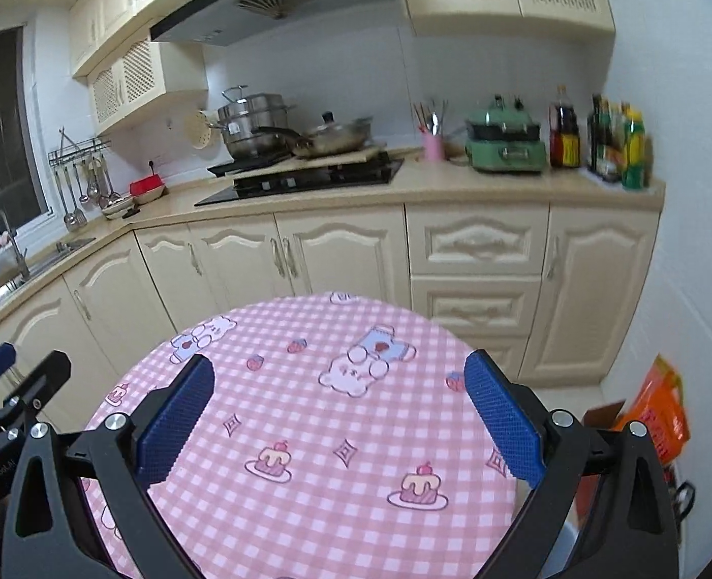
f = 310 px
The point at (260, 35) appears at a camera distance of 107.1 cm.
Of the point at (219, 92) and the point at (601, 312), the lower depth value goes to the point at (601, 312).
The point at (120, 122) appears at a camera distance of 121.9 cm.
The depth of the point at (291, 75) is 115.9 cm.
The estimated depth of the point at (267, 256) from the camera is 102.6 cm.
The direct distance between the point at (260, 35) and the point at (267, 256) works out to 108.7 cm.
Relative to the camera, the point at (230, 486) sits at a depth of 26.1 cm.
